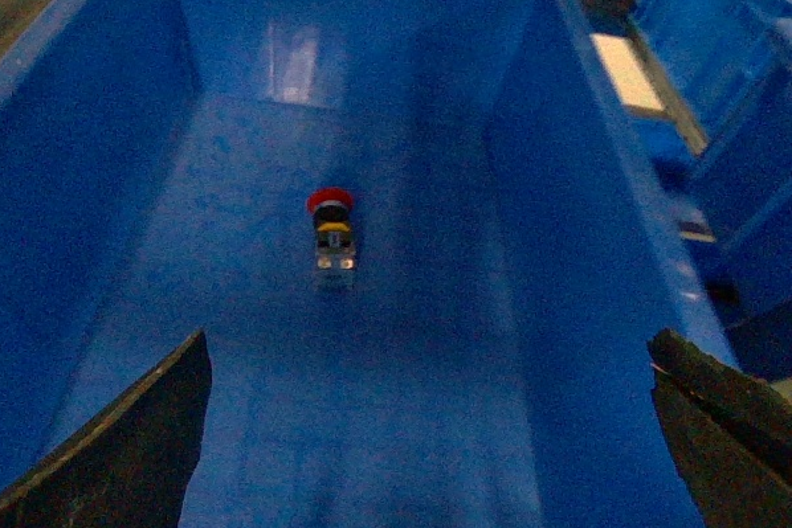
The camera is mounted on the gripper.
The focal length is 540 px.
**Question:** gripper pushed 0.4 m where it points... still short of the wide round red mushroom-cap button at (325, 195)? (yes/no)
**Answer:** no

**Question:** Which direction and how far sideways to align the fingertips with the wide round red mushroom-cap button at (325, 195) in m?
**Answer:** 0.051 to the left

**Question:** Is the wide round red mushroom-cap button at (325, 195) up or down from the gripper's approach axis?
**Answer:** down

